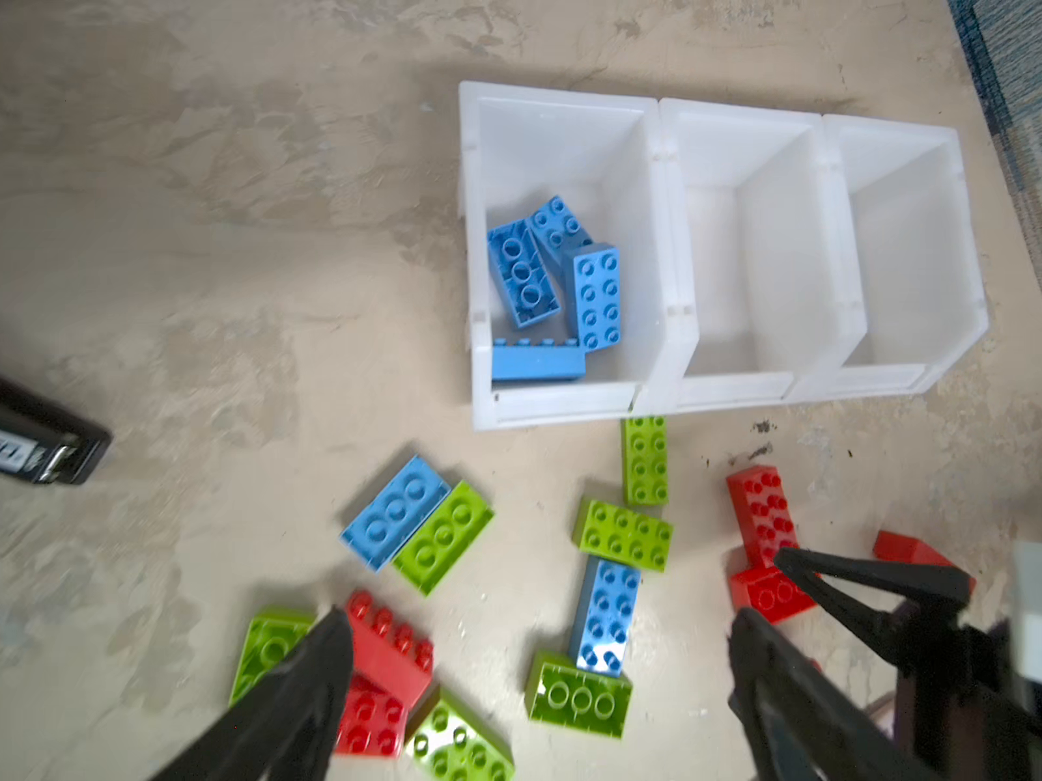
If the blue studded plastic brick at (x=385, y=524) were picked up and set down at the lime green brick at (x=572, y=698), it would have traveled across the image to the right.
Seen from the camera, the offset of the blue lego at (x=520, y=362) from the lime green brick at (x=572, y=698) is 3.3 centimeters left, 19.9 centimeters up and 0.1 centimeters back.
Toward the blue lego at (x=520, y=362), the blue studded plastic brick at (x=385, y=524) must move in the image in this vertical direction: up.
